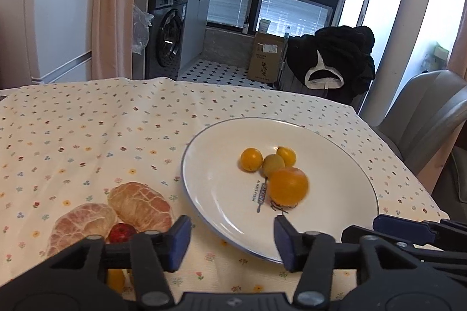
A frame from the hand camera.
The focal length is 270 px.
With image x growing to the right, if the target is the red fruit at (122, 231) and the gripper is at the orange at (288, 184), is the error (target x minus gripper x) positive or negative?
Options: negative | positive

negative

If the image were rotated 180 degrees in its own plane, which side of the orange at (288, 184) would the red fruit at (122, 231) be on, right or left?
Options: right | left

right

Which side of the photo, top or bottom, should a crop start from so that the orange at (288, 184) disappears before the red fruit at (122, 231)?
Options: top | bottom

top

